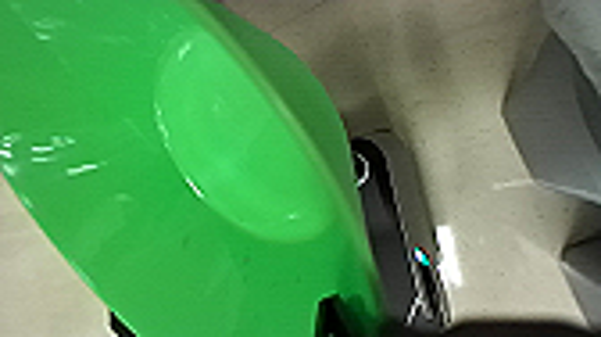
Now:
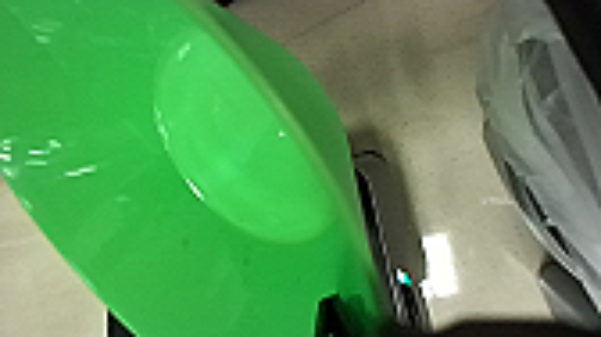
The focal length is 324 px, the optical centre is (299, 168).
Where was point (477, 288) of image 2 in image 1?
[494, 272]
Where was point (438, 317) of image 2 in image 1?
[455, 300]
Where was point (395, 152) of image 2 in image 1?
[408, 132]
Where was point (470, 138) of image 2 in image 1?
[487, 115]
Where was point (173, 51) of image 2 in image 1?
moved
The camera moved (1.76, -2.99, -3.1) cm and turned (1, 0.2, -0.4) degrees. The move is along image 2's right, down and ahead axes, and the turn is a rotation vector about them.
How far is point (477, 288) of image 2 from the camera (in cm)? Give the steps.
In image 1: (494, 272)
Lens distortion: small
Without the rotation = (494, 272) rotated by (-1, -0.2, 0.4) degrees = (493, 279)
Disparity in x = 493 - 477 = 16 px
Pixels from centre = 493 - 299 = 194 px
Depth = (focal length * move right - pixels from centre * move ahead) / disparity = (324 * 1.76 - 194 * (-3.1)) / 16 = (570.24 - (-601.4)) / 16 = 1171.64 / 16 = 73.2 cm
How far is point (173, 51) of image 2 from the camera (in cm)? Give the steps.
In image 1: it moved, so can't triangulate
Estimated depth ~ 17.6 cm
